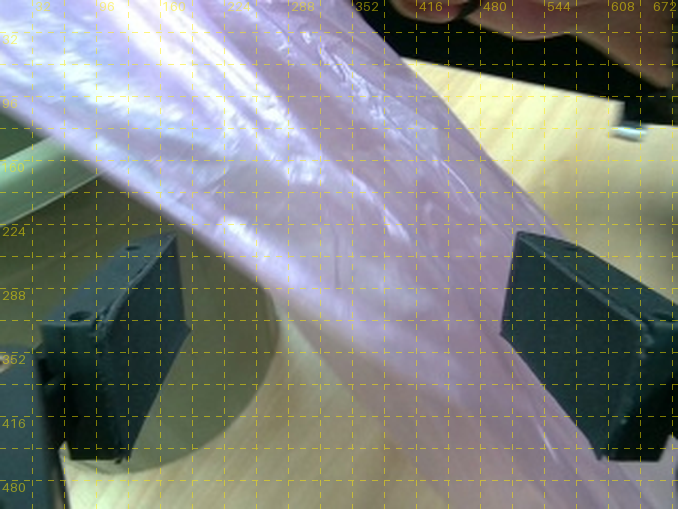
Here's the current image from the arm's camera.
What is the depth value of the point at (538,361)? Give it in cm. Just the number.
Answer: 9.4
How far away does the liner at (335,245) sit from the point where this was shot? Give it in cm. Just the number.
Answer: 11.9
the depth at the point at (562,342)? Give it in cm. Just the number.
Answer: 8.7
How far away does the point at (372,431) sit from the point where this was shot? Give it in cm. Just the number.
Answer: 24.7
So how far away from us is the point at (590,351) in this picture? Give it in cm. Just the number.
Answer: 7.9
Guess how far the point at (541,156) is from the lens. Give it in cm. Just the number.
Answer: 39.4
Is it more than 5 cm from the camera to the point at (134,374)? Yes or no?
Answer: Yes
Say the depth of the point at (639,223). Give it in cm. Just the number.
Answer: 33.9
